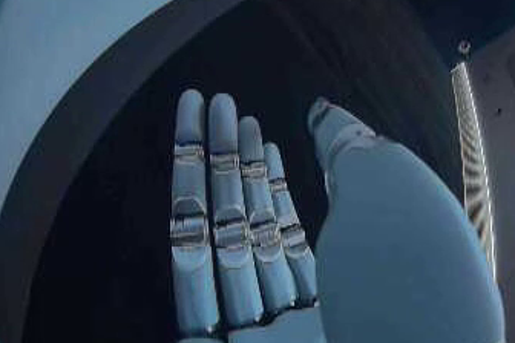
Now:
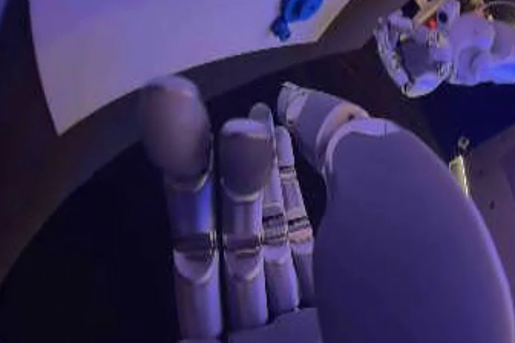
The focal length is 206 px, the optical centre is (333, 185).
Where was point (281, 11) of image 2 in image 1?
out of view
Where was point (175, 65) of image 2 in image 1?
[84, 54]
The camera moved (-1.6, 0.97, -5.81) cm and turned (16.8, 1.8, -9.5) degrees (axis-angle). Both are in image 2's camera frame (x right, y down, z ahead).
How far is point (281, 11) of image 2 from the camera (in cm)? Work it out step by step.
Same point in image 1: out of view, so can't triangulate
Depth by eye ≈ 20.0 cm
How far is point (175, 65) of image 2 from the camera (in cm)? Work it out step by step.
Same point in image 1: (84, 54)
Lens distortion: too large to triangulate
Depth by eye ≈ 13.7 cm
